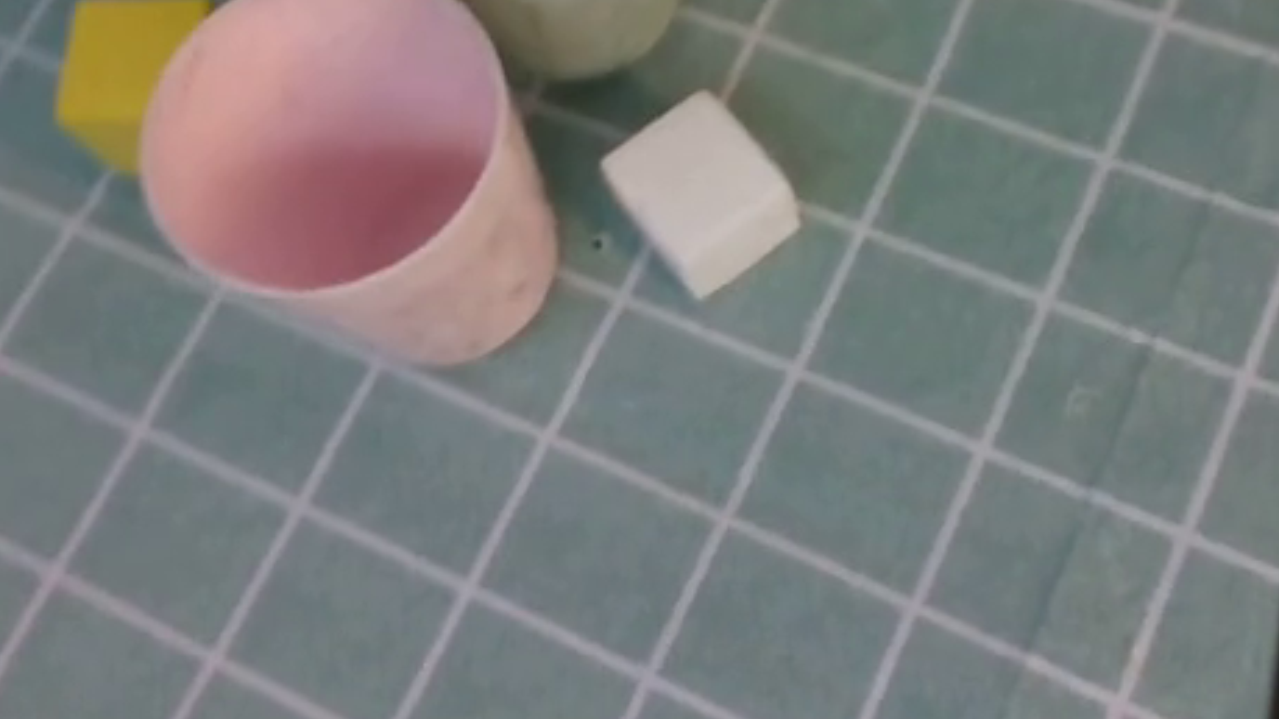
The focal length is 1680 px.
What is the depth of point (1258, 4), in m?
0.422
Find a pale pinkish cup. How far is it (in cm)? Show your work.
Position in the image: (335, 151)
Edges: (167, 69), (554, 227)
Size in pixels = sqrt((554 - 167)^2 + (227 - 69)^2) = 418 px
Physical size: about 9.2 cm
Depth = focal length * physical size / size in pixels = 1680 * 9.2 / 418 = 37.0 cm
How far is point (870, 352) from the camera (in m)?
0.400
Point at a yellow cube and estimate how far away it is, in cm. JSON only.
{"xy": [123, 40], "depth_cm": 41.8}
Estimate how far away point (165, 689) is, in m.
0.390
